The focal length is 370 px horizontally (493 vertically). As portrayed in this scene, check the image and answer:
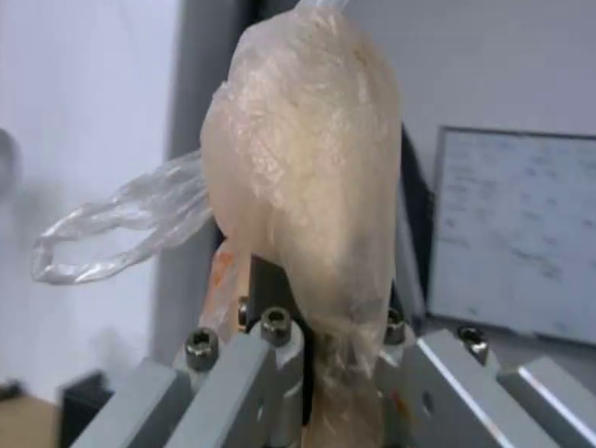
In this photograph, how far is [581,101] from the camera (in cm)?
217.5

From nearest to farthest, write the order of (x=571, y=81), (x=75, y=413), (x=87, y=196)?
(x=75, y=413), (x=87, y=196), (x=571, y=81)

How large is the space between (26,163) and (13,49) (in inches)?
8.06

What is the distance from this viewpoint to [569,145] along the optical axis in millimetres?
2372

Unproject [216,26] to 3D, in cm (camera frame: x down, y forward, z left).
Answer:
(-35.8, 89.9, 19.9)

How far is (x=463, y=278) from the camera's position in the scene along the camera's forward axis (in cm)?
254.8

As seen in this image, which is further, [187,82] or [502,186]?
[502,186]

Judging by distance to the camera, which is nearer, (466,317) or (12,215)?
(12,215)

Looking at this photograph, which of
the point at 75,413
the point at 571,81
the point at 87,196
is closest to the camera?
the point at 75,413

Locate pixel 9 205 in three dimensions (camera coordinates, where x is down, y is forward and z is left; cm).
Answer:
(-3.5, 86.7, 70.8)

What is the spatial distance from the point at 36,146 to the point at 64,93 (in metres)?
0.12

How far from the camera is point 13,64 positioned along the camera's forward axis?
85.0 centimetres

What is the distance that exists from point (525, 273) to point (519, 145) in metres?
0.62

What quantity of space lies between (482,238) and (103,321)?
2.38 metres

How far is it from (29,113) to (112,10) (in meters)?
0.29

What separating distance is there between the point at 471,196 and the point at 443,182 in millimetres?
199

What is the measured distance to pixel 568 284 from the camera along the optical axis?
7.874ft

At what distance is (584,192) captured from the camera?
7.802 feet

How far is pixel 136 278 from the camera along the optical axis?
2.613ft

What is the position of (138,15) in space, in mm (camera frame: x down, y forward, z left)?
(-330, 774, 339)

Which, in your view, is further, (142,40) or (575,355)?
(575,355)

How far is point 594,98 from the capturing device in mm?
2154

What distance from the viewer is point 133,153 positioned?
78.8 cm
